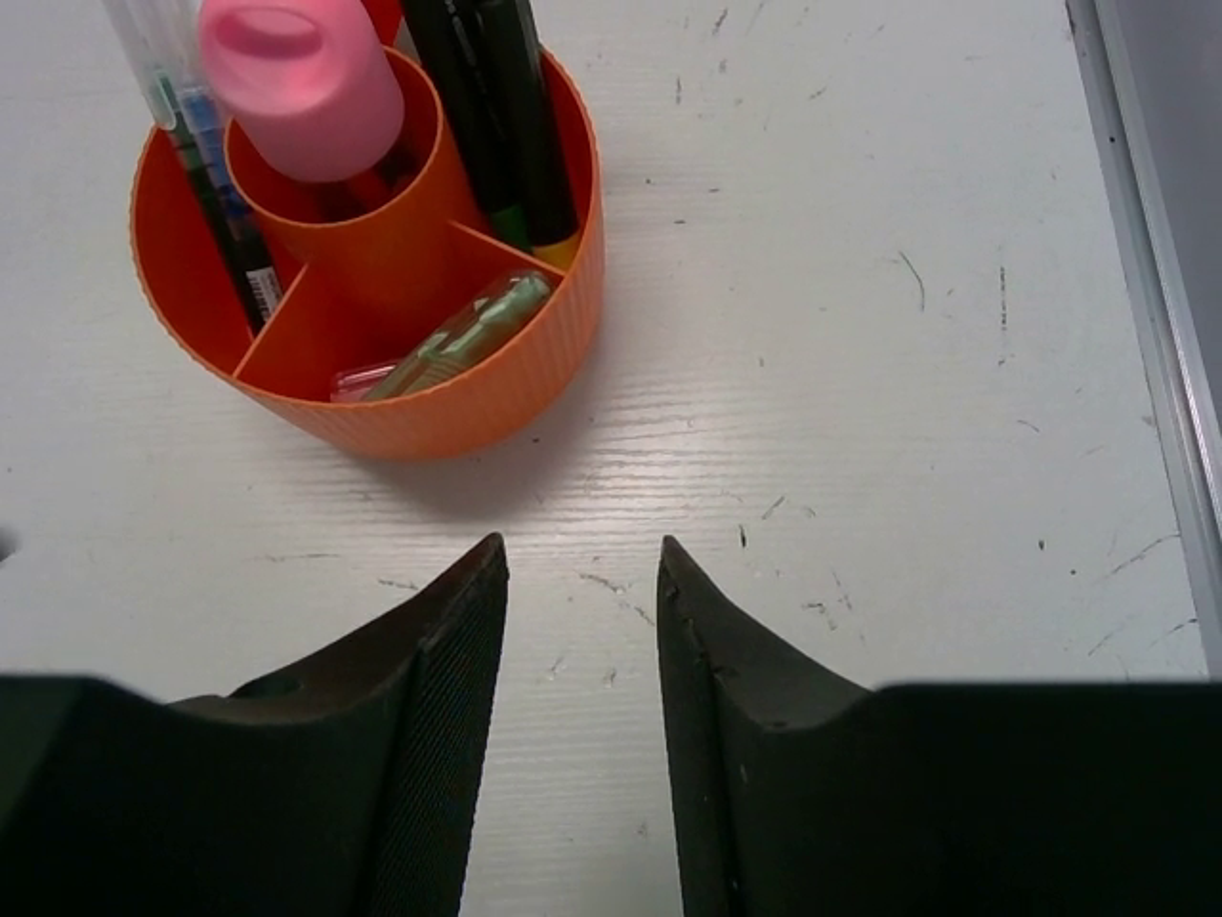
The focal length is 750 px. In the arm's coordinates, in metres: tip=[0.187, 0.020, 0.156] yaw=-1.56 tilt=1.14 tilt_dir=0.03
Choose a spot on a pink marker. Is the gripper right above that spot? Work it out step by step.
Pink marker: pixel (298, 67)
Spot straight below the gripper: (610, 606)
Offset right in the picture ≈ -0.070 m
Offset up in the picture ≈ 0.115 m
Picture right, in the arm's axes = (cos(yaw), sin(yaw)) = (cos(-1.56), sin(-1.56)) = (0.011, -1.000)
Picture up, in the arm's axes = (-sin(yaw), cos(yaw)) = (1.000, 0.011)
Move = offset right × picture right + offset up × picture up = -0.070 × (0.011, -1.000) + 0.115 × (1.000, 0.011) = (0.114, 0.071) m
New position = tip + move = (0.187, 0.020) + (0.114, 0.071) = (0.301, 0.091) m
Distance to move = √(0.114² + 0.071²) = 0.134 m
Lined up (within 0.02 m)? 0.134 ≥ 0.02, so no
